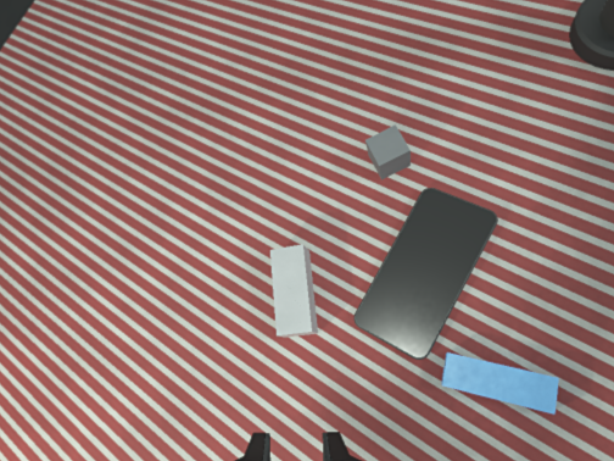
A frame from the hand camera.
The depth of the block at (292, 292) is 39.6 cm.
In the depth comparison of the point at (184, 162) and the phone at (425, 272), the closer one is the phone at (425, 272).
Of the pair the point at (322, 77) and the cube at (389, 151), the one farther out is the point at (322, 77).
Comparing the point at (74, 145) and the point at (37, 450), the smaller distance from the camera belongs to the point at (37, 450).
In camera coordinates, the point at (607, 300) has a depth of 35.4 cm.
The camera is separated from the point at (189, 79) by 54.9 cm.
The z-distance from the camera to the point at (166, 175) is 51.1 cm.
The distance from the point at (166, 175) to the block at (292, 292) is 23.9 cm.
